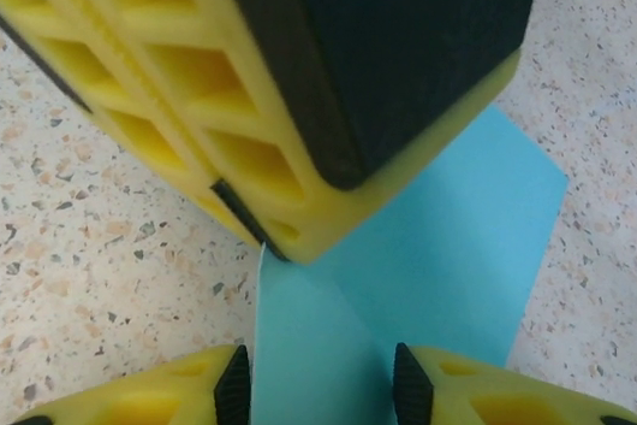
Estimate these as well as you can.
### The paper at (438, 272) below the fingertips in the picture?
no

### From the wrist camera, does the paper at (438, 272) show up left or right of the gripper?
right

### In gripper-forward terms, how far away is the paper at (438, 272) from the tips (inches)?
~1.4 inches

